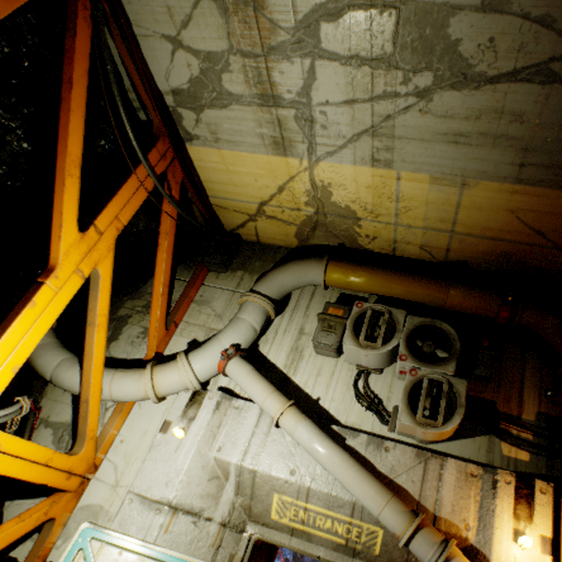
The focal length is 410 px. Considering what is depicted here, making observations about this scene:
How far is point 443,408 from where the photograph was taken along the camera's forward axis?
492 cm

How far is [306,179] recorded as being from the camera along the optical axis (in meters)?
6.30

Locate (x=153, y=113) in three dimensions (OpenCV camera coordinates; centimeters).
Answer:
(-174, -233, 610)

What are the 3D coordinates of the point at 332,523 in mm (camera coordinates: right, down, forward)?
(670, 3139, 5002)

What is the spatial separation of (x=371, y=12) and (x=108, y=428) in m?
6.38

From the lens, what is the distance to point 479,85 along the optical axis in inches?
167

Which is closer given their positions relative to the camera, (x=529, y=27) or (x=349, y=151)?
(x=529, y=27)

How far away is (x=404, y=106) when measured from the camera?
478cm

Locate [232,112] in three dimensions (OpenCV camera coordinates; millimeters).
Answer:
(-630, -2300, 5848)

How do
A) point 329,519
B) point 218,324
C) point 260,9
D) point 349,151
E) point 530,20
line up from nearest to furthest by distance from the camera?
point 530,20
point 260,9
point 329,519
point 349,151
point 218,324

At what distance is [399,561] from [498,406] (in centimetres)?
246

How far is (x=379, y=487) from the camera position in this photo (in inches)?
180

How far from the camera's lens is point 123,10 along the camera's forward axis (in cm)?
530

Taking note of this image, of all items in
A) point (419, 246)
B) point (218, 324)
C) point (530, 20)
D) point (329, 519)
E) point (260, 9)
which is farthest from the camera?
point (218, 324)

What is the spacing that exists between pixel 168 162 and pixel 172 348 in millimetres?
3003

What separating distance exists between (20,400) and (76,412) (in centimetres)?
184

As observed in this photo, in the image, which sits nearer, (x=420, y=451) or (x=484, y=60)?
(x=484, y=60)

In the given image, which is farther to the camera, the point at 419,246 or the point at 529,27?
the point at 419,246

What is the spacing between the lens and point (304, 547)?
16.9 ft

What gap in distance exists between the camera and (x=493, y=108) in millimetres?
4369

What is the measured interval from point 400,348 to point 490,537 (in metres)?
2.49

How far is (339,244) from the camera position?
23.8ft

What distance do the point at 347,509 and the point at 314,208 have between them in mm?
4495
